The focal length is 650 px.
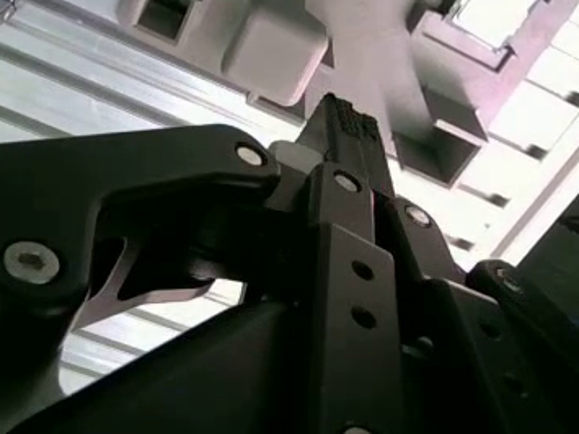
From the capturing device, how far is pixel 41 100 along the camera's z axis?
38.2 cm

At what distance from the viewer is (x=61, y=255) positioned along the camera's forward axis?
0.255ft

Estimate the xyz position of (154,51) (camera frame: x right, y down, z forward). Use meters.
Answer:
(-0.077, -0.095, 0.364)

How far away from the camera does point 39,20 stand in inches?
13.92

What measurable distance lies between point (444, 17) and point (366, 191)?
0.23 meters

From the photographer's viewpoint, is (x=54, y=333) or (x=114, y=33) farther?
(x=114, y=33)

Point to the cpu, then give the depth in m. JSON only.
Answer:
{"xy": [495, 5], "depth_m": 0.323}

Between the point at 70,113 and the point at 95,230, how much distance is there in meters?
0.32

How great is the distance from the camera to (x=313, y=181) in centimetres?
12.4

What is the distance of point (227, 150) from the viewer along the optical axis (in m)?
0.12

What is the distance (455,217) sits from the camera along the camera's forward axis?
0.43 metres

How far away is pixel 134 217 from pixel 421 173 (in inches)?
10.90

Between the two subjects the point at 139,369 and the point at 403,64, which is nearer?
the point at 139,369

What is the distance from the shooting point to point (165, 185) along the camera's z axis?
0.10 metres

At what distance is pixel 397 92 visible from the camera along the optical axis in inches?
14.46

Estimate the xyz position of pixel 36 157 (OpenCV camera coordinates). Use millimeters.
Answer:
(-36, -8, 91)

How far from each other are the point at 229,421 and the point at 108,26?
0.33m

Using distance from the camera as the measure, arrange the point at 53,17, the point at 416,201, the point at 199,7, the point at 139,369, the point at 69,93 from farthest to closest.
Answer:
1. the point at 416,201
2. the point at 69,93
3. the point at 53,17
4. the point at 199,7
5. the point at 139,369
